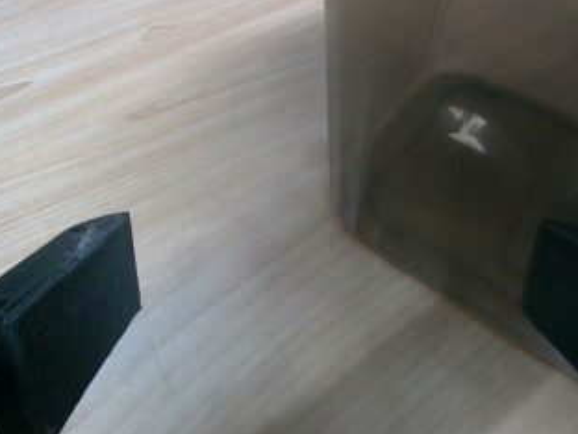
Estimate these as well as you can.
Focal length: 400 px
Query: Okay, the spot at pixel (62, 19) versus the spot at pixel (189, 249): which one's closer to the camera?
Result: The spot at pixel (189, 249)
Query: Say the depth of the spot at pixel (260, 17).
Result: 24.2 cm
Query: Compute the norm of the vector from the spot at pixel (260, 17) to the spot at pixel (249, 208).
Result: 13.7 cm
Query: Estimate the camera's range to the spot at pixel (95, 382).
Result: 13.5 cm
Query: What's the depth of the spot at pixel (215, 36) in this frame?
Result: 23.2 cm
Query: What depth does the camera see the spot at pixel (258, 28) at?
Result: 23.6 cm
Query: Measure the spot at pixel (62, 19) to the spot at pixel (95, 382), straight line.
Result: 21.6 cm
